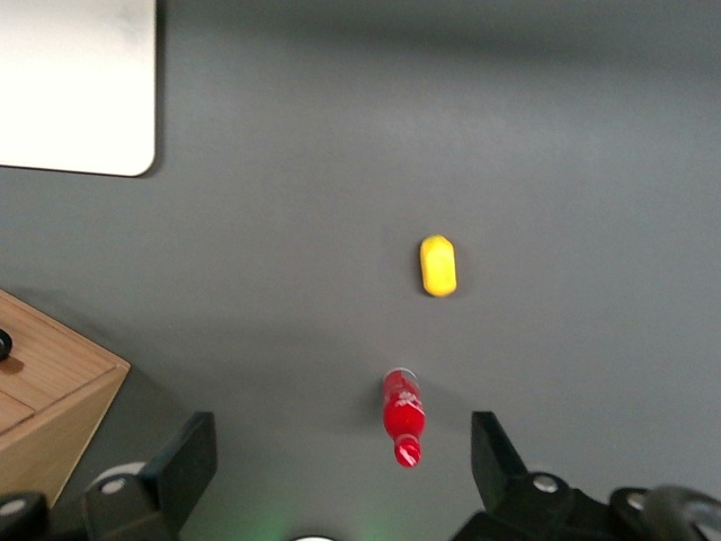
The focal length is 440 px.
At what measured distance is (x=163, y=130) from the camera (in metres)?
0.59

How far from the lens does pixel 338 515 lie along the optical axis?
681 millimetres

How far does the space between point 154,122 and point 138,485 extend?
1.963 ft

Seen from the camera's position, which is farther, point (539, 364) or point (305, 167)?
point (539, 364)

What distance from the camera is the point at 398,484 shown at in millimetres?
672

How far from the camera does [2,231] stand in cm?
61.3

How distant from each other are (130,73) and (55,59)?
0.328 ft

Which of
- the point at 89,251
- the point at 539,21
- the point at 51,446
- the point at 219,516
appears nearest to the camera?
the point at 51,446

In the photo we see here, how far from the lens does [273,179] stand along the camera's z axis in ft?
1.97

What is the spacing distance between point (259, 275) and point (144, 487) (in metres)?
0.53

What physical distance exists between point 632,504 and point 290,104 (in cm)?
58.7

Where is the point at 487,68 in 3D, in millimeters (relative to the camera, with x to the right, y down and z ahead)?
(162, -271, 576)

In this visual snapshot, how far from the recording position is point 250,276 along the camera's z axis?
622mm

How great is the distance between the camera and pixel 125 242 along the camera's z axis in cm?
61.5

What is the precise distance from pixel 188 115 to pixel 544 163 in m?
0.49

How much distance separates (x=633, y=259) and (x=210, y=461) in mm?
647

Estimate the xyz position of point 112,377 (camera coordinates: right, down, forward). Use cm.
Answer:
(-35.5, 14.8, 60.2)

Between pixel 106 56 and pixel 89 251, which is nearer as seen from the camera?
pixel 106 56

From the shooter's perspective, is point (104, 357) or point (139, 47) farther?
point (104, 357)

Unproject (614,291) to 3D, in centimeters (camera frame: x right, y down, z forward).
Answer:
(35.9, 3.0, 62.3)

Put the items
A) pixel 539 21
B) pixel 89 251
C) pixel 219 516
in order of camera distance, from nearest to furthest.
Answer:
pixel 539 21, pixel 89 251, pixel 219 516

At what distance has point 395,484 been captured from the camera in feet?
2.21

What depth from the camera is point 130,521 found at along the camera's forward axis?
80 millimetres
